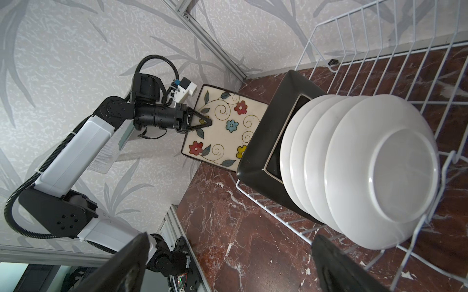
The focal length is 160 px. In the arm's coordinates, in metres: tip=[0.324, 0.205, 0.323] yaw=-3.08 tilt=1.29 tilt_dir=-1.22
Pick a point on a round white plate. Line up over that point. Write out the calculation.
Round white plate: at (382, 160)
Where the gripper would land: (362, 274)
Offset right in the image ≈ 0.096 m
Offset up in the image ≈ 0.092 m
Image right, in the arm's axes = (cos(yaw), sin(yaw)) = (cos(-3.08), sin(-3.08)) = (-0.998, -0.062)
Image up, in the arm's axes = (-sin(yaw), cos(yaw)) = (0.062, -0.998)
Move = offset right · image right + offset up · image up = 0.096 · (-0.998, -0.062) + 0.092 · (0.062, -0.998) = (-0.090, -0.098) m
Goal = tip + move = (0.324, 0.205) + (-0.090, -0.098) = (0.234, 0.107) m
Length of the move = √((-0.090)² + (-0.098)²) = 0.133 m
Lined up before the move (within 0.02 m)? 0.133 ≥ 0.02, so no
